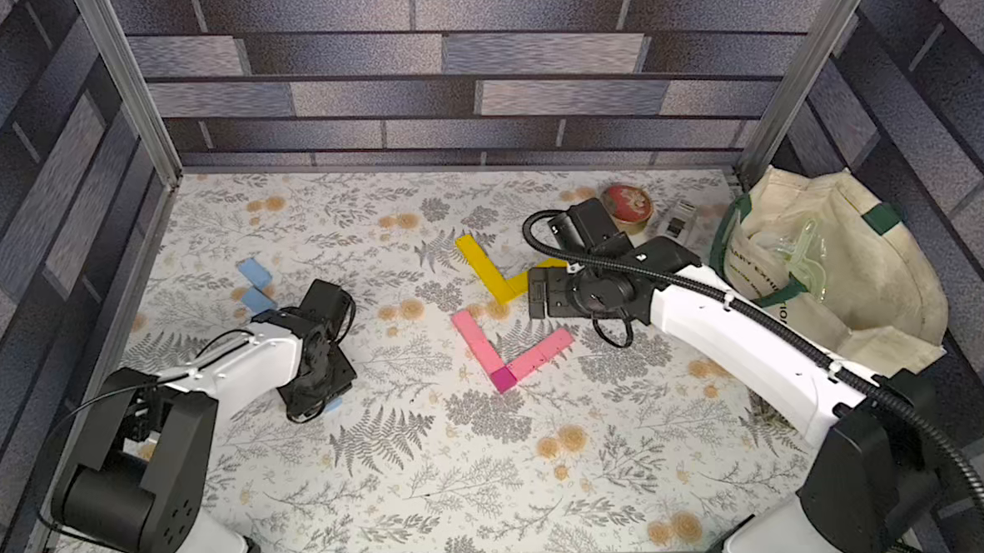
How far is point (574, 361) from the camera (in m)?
0.970
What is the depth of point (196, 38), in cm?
104.4
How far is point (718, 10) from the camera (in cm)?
101.5
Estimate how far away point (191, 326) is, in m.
1.010
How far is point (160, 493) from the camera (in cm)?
44.8
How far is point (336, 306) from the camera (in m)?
0.790
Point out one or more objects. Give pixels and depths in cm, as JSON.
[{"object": "pink block three", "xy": [485, 351], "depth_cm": 97.1}, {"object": "pink block two", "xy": [528, 362], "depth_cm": 96.1}, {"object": "pink block one", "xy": [552, 346], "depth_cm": 98.0}, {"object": "pink block five", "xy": [469, 330], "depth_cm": 100.4}, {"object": "yellow block", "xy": [474, 253], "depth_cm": 109.7}, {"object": "magenta small cube", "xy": [504, 378], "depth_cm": 94.2}]
